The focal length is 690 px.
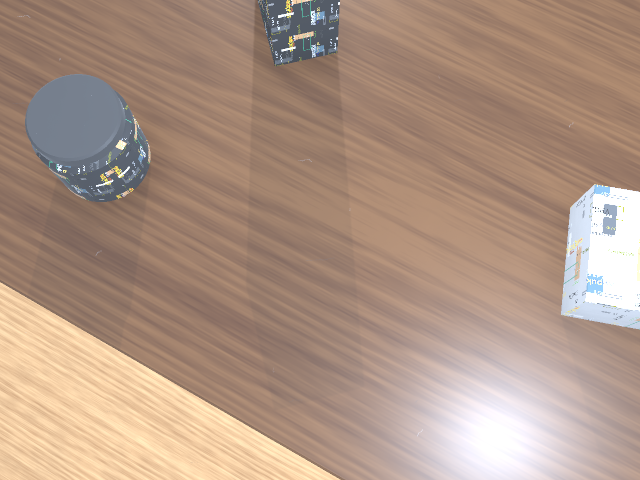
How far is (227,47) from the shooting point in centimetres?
69.4

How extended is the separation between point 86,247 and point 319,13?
11.83 inches

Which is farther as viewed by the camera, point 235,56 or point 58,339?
point 58,339

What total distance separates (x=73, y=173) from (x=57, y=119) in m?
0.045

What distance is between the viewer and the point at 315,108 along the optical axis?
67.5 cm

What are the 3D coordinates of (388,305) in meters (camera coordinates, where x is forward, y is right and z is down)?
(0.618, 0.061, 0.059)

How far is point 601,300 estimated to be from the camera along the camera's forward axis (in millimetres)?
558

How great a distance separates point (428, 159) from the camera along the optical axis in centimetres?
65.9

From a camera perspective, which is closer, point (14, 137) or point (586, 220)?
point (586, 220)

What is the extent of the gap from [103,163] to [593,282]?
1.361ft

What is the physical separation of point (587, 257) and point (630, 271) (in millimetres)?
35

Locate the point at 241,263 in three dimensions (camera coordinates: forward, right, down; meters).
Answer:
(0.629, -0.072, 0.021)

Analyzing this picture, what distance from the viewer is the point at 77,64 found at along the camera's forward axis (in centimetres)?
68.8

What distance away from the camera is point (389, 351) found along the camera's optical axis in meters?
0.607

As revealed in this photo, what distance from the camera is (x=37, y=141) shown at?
560 millimetres

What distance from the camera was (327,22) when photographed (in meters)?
0.638

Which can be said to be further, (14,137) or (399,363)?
(14,137)
